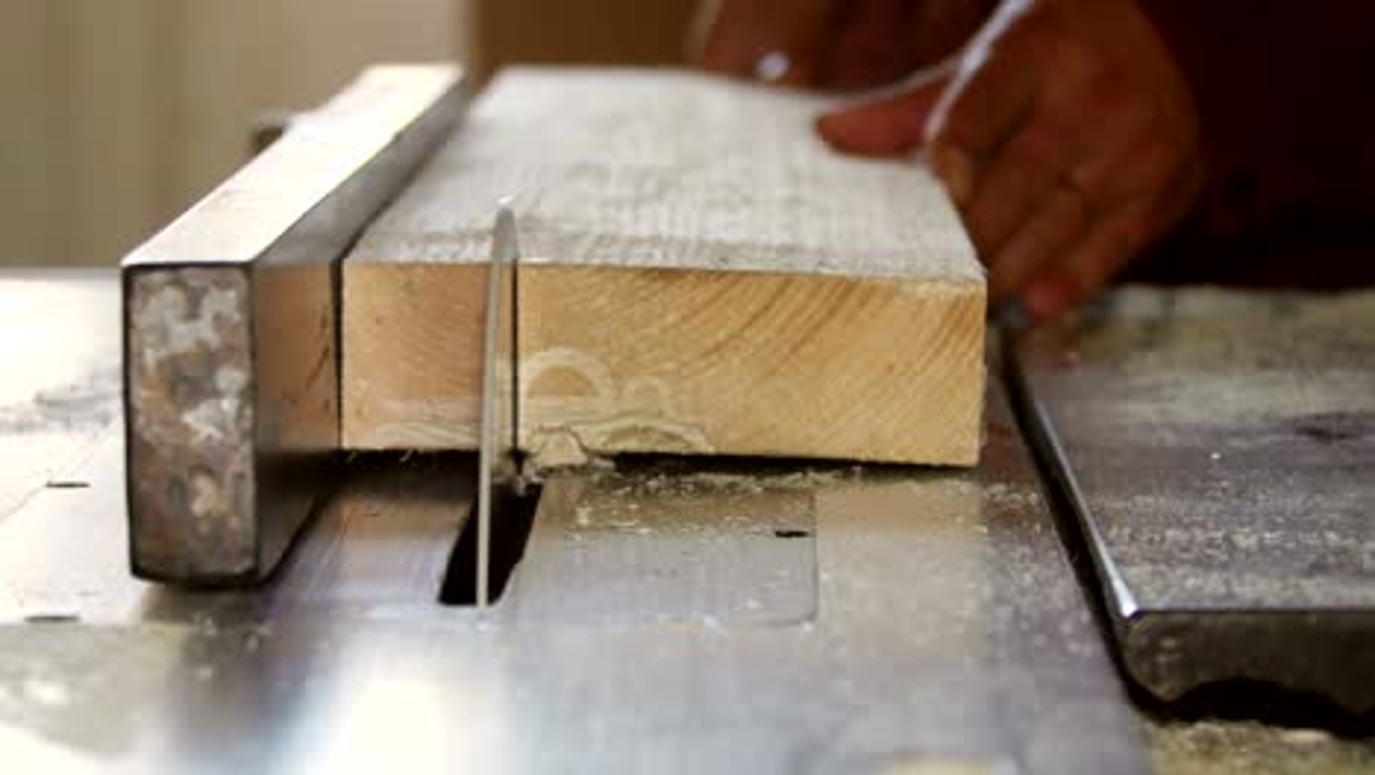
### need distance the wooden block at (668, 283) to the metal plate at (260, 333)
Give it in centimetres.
~10.4 centimetres

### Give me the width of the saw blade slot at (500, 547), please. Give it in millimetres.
~14 millimetres

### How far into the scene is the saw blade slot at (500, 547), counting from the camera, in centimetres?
~69.9 centimetres

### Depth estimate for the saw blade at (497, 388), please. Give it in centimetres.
~71.7 centimetres

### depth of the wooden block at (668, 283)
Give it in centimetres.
~71.4 centimetres

